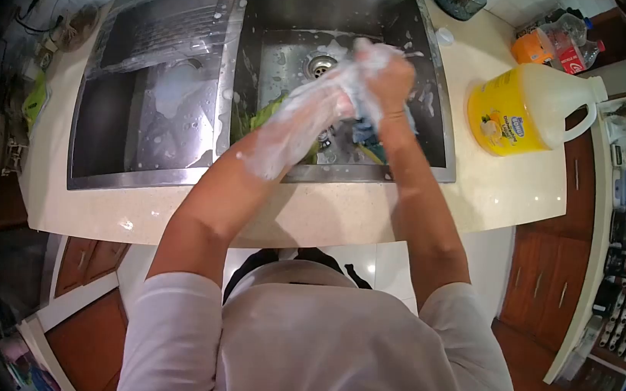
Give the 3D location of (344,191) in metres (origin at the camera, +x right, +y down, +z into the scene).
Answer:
(0.047, -0.006, 0.353)

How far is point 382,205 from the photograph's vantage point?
0.36m

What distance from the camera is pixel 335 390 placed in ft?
0.46

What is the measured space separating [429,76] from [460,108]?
0.09 meters

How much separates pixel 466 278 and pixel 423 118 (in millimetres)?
315

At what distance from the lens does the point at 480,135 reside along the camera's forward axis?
0.35 m

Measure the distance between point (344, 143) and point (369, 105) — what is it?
0.832ft

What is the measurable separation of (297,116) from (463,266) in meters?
0.29

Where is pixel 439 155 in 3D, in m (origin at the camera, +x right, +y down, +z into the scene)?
(0.228, -0.073, 0.377)

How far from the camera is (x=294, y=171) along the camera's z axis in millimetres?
339

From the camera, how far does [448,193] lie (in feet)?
1.24

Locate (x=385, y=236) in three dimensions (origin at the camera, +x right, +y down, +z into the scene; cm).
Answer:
(11.5, 6.5, 36.1)

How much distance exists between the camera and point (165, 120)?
509 mm

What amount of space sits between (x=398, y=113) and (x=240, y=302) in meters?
0.29

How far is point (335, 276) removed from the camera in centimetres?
38.8

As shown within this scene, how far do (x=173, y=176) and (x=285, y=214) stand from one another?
0.44 m

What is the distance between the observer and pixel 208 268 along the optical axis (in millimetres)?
194

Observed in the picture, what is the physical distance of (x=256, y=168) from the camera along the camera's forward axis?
239 millimetres
